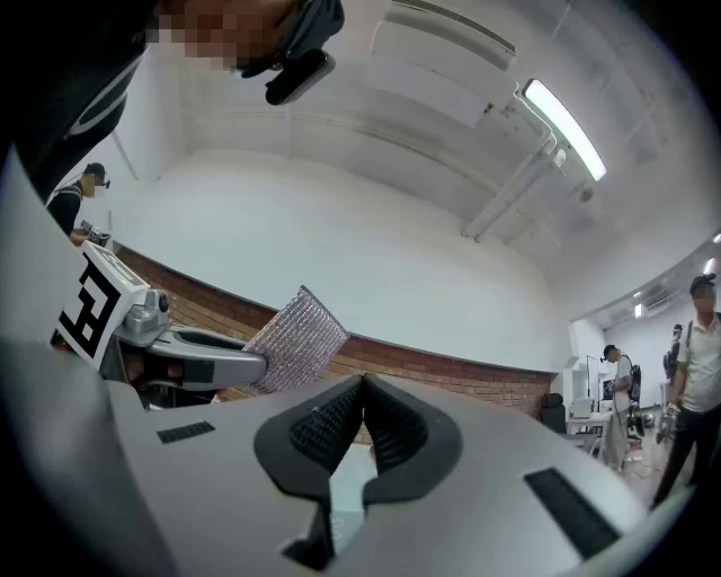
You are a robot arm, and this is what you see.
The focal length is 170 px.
what is the distance from camera to point (334, 142) minus the distance to the scrubber at (295, 342)
Use centimeters. Tell me briefly.

Around 125 cm deeper.

How far into the scene is point (279, 402), counting from the camera in centimeters? Tell me briefly.

Maybe 6 cm.

How far is the scrubber at (295, 342) to point (430, 361) in centimeters? Tell me briefly.

It's about 136 cm.

i need the depth for point (430, 361)
Use centimeters. Tell me briefly.

125 cm from the camera.

Is point (322, 356) farther from the camera than point (308, 166), or is it the other way around? Tell me briefly.

It would be point (308, 166).

how far away is point (444, 321) from the camera in this shot
Use centimeters. Tell me briefly.

126 cm.

how far away is point (297, 148) from the camera in this shot
Use centimeters. Tell me briefly.

Close to 147 cm.

Could you work out the distance between point (297, 148) and point (308, 166) in centimeters? Tell me briefly.

I'd say 25 cm.

